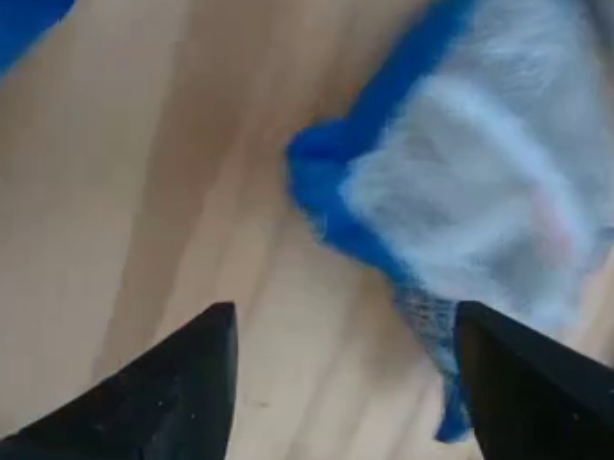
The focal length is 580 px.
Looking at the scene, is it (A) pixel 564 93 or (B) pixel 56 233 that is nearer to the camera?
(B) pixel 56 233

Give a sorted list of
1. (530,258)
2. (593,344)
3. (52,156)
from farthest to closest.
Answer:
1. (593,344)
2. (530,258)
3. (52,156)

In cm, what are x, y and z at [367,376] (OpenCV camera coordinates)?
(2.3, 5.5, 21.9)

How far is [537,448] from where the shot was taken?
7.8 cm

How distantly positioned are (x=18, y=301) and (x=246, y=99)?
0.080 m

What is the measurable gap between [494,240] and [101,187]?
4.17 inches

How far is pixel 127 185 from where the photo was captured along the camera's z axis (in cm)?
15.1

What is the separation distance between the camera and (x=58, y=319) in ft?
0.499

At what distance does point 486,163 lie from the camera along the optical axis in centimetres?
15.4

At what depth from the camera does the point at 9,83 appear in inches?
5.13

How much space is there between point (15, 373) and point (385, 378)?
0.132 m

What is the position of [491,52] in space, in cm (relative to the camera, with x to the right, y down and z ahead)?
(4.9, -4.7, 15.4)

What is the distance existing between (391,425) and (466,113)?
0.138 meters

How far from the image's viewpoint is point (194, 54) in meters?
0.150

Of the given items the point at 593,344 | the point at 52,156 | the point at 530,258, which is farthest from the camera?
the point at 593,344

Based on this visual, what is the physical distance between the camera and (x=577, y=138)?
0.175 meters

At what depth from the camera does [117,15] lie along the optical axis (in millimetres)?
138

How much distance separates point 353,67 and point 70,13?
0.081 m

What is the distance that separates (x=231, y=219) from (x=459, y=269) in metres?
0.066

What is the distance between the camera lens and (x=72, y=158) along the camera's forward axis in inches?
5.60

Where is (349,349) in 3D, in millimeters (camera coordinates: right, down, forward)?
(15, 43, 210)

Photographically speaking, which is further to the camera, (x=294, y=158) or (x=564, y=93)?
(x=564, y=93)
